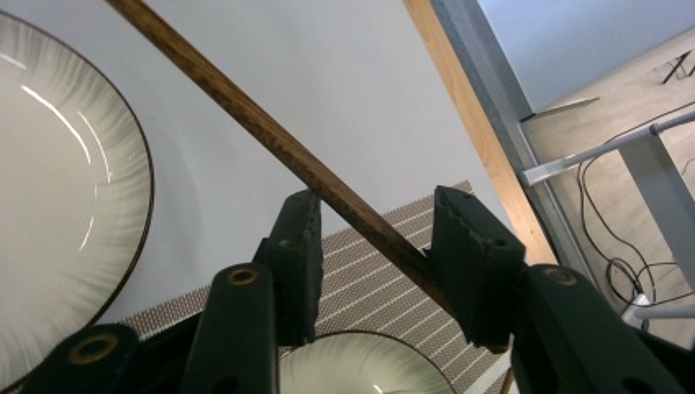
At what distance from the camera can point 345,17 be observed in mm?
344

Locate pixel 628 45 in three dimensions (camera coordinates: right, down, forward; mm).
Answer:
(1029, -547, 1287)

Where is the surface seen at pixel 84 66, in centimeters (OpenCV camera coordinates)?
(-13.2, -6.5, 17.8)

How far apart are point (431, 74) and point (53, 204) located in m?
0.34

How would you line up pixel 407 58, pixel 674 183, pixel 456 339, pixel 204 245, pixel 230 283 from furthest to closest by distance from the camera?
1. pixel 674 183
2. pixel 407 58
3. pixel 456 339
4. pixel 204 245
5. pixel 230 283

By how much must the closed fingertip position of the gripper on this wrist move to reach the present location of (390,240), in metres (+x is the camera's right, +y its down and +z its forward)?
(0.003, 0.005, -0.018)

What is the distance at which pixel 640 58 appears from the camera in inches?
52.04

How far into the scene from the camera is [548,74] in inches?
60.05

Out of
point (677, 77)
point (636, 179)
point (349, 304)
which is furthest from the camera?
point (677, 77)

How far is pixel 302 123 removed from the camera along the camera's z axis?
0.28m

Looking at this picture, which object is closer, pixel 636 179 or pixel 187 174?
pixel 187 174

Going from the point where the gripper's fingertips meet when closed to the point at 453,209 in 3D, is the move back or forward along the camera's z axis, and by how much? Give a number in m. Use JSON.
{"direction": "back", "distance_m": 0.023}

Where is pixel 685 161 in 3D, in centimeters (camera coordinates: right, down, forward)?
(226.4, -22.6, 235.8)

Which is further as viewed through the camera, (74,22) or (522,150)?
(522,150)

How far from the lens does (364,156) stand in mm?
301

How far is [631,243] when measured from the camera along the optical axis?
186.8 centimetres

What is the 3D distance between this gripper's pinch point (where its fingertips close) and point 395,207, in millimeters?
190

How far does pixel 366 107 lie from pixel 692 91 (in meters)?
4.49

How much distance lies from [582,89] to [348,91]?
160.2cm

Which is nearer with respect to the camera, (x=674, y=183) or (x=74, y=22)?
(x=74, y=22)

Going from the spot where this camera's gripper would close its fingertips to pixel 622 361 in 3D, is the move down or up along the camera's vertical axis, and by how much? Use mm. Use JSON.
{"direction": "down", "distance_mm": 16}

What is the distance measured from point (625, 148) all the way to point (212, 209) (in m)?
1.81

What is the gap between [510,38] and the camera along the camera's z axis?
1.61 metres

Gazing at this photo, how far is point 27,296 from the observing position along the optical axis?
159 mm

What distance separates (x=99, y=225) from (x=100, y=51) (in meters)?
0.12

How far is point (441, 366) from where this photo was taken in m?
0.27

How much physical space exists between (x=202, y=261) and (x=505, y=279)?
0.607ft
